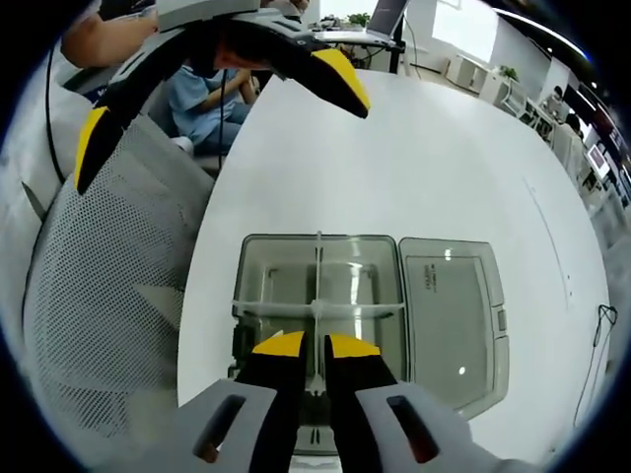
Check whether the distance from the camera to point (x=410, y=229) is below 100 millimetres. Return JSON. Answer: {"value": false}
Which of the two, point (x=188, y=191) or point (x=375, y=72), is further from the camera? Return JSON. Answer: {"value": "point (x=375, y=72)"}
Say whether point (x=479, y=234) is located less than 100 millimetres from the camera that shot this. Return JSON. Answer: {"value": false}
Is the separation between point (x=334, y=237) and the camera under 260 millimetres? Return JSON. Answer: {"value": true}
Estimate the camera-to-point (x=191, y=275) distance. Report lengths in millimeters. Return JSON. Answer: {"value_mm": 186}
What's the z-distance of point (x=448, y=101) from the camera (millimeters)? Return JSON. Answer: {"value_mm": 397}
